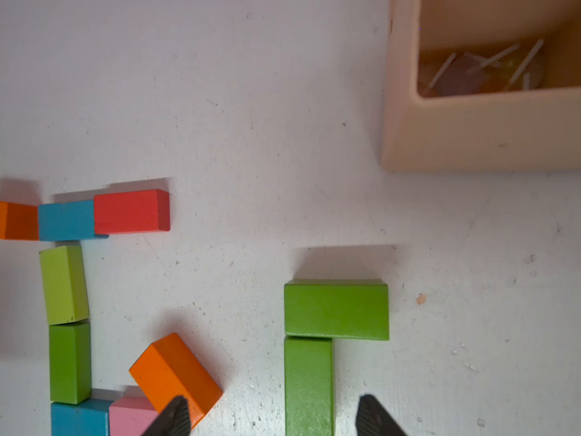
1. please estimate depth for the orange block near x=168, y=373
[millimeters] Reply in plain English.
That's 194 mm.
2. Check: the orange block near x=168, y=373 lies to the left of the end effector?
yes
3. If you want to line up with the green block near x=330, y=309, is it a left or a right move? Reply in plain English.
Right for the green block near x=330, y=309.
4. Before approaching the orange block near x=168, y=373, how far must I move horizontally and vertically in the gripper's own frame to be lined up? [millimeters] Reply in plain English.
In the gripper frame, pointing the fingers straight at the orange block near x=168, y=373 calls for a shift of 75 mm to the left and 70 mm down.
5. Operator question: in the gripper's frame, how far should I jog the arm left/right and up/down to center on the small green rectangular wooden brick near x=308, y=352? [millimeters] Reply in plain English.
To center the small green rectangular wooden brick near x=308, y=352 on the tool axis, the gripper moves 18 mm to the right and 40 mm down.
